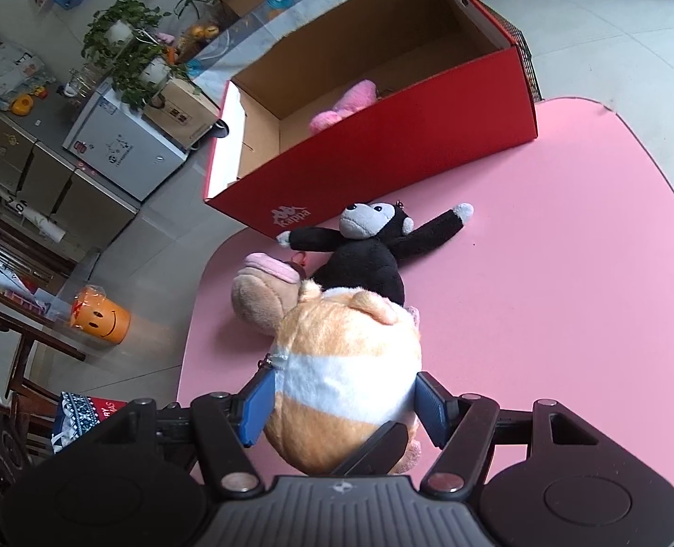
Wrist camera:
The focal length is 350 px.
- Tell me the distance from the viewpoint to the point at (x=131, y=275). In meters, please. Format: JSON
- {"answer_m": 1.53}
- Give the depth of the point at (x=51, y=216) relative to the camera. In meters, please. Format: JSON
- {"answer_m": 1.90}
- Tell me how far into the scene the point at (x=43, y=251) sits, measured from the camera. In meters, please. Format: JSON
- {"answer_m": 2.86}
- I wonder if the point at (x=245, y=80) is further away from the camera than the point at (x=41, y=299). Format: JSON
- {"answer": false}
- the depth at the point at (x=181, y=301) (meters)? Format: JSON
- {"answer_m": 1.07}
